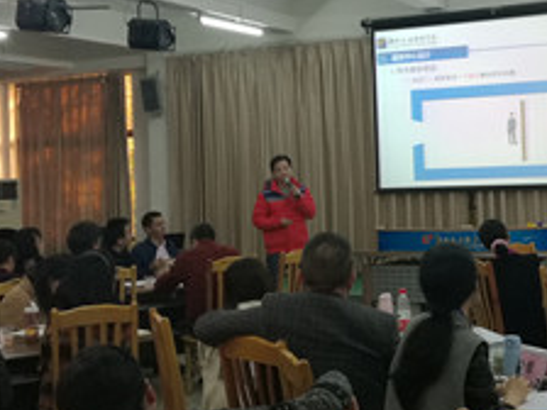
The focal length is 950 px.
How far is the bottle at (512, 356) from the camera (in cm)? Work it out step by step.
Opposite edges: (513, 334), (510, 377)
Physical span ~ 16.7 cm
Span in the image = sqrt((513 - 510)**2 + (377 - 334)**2) = 43 px
Depth = focal length * physical span / span in the image = 950 * 16.7 / 43 = 369.0 cm
